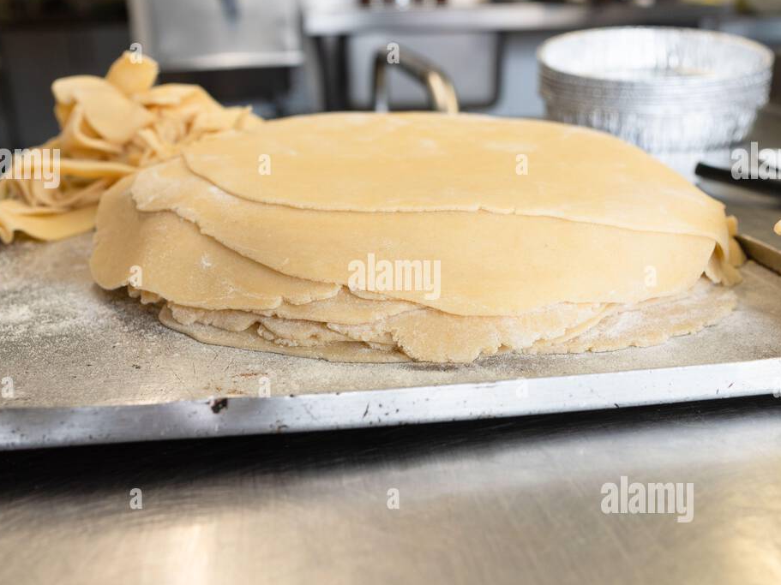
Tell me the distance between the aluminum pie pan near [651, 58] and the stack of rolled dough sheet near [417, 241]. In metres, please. 0.527
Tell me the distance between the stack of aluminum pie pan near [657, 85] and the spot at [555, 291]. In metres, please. 0.316
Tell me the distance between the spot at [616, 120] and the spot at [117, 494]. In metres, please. 0.535
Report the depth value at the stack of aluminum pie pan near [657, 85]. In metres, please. 0.824
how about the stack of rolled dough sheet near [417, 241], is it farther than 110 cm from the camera Nope.
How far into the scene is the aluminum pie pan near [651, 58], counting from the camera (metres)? 1.010
